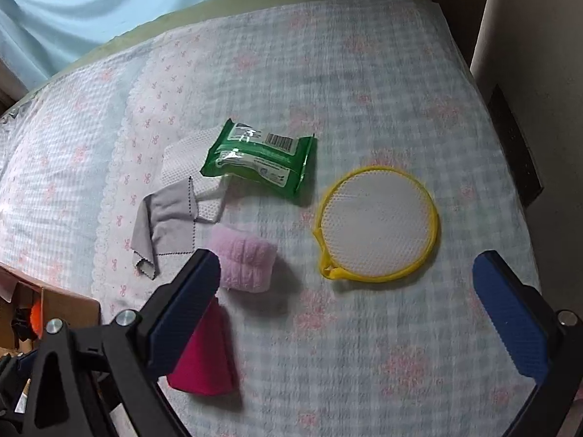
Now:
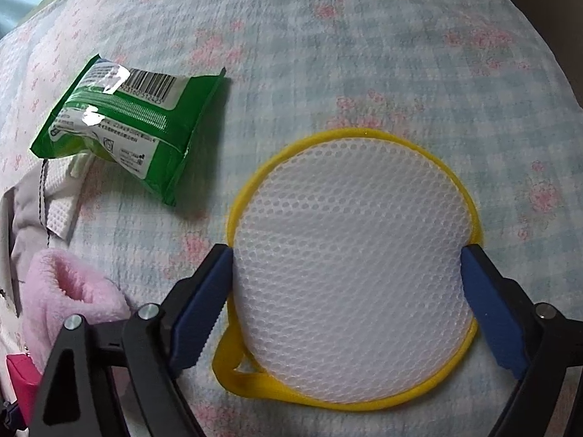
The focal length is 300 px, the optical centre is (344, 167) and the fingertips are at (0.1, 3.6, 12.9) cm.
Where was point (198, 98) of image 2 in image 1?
[304, 149]
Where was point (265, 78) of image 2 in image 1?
[334, 139]
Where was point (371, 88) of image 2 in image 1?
[386, 145]
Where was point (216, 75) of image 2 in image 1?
[309, 136]
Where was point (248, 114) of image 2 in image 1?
[328, 156]
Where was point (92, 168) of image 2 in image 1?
[232, 183]
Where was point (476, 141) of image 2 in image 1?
[435, 168]
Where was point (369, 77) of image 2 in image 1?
[385, 139]
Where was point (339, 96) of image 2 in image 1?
[371, 149]
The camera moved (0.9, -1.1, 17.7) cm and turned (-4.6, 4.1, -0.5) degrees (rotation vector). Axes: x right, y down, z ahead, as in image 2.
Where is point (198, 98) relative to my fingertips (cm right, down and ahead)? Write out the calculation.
Same point in image 1: (304, 149)
Lens distortion: too large to triangulate
Depth ≈ 13.7 cm
Right of the camera ≈ -7.5 cm
Down from the camera ≈ -3.5 cm
Offset = (right, down, depth) - fingertips = (-7.5, -3.5, 13.7) - (0.1, 3.6, 12.9) = (-7.6, -7.1, 0.8) cm
Between the fingers? no
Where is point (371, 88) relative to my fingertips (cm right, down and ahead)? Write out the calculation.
Same point in image 1: (386, 145)
Lens distortion: small
Without the rotation = (386, 145) rotated by (4.6, -4.1, 0.5) degrees = (365, 121)
Parallax in y = 121 - 88 = 33 px
Pixels from centre = 121 - 167 = -46 px
Depth = (focal length * move down - pixels from centre * move ahead) / parallax = (300 * (-1.1) - (-46) * 17.7) / 33 = (-330 - (-814.2)) / 33 = 484.2 / 33 = 14.7 cm
Right of the camera = (x - centre x) * depth / focal length = (371 - 344) * 14.7 / 300 = 1.3 cm
Down from the camera = (y - centre y) * depth / focal length = (88 - 167) * 14.7 / 300 = -3.9 cm
Offset = (right, down, depth) - fingertips = (1.3, -3.9, 14.7) - (0.1, 3.6, 12.9) = (1.2, -7.5, 1.8) cm
Between the fingers? no
